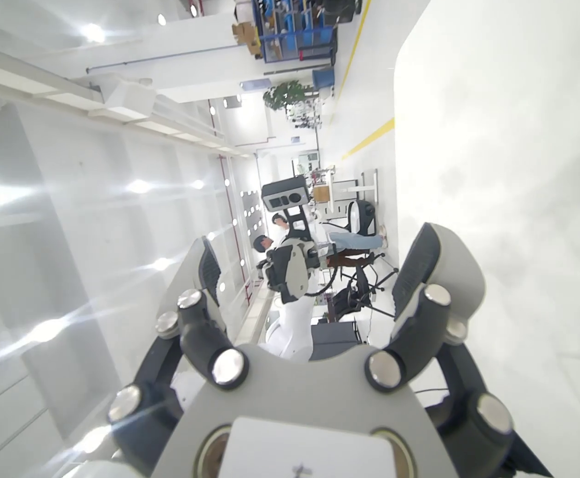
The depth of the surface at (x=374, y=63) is 2126 mm.
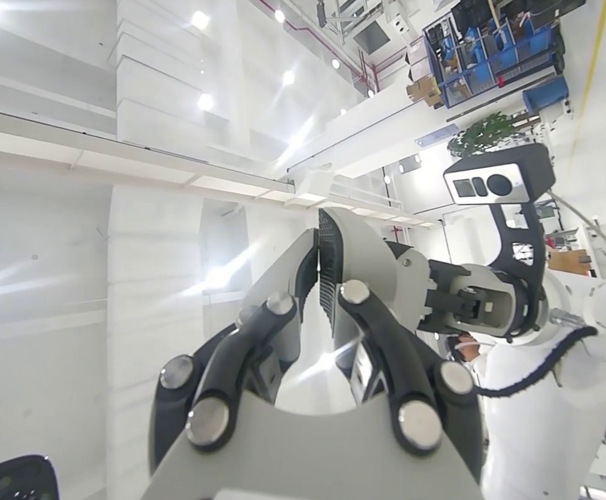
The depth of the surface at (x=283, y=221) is 5886 mm.
